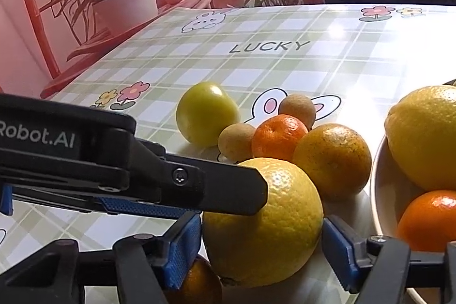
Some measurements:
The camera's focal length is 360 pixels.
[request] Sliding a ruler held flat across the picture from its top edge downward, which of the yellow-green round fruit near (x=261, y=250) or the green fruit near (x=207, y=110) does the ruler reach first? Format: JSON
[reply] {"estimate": "the green fruit"}
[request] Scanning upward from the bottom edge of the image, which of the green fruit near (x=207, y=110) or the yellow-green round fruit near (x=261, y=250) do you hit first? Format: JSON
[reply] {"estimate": "the yellow-green round fruit"}
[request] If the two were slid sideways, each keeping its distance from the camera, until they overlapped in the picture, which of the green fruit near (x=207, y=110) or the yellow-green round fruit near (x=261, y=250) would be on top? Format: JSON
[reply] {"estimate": "the yellow-green round fruit"}
